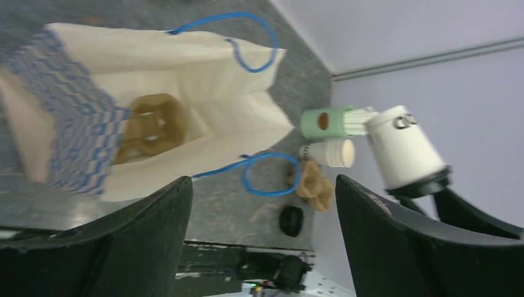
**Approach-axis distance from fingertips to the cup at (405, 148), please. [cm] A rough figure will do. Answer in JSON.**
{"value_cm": 14}

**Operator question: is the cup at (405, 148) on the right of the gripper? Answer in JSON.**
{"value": true}

